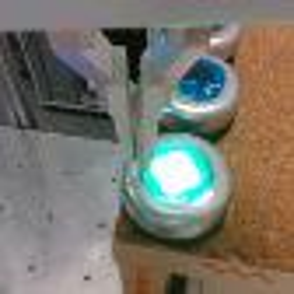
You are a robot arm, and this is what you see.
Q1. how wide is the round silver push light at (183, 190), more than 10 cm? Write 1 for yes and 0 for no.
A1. 0

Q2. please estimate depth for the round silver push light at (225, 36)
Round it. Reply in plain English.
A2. The camera is separated from the round silver push light at (225, 36) by 30 cm.

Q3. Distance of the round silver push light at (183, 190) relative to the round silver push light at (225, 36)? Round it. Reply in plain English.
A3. The segment joining the round silver push light at (225, 36) and the round silver push light at (183, 190) has a length of 15 cm.

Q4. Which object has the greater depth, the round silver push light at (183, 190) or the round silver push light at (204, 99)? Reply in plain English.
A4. Of the round silver push light at (183, 190) and the round silver push light at (204, 99), the camera is farther from the round silver push light at (204, 99).

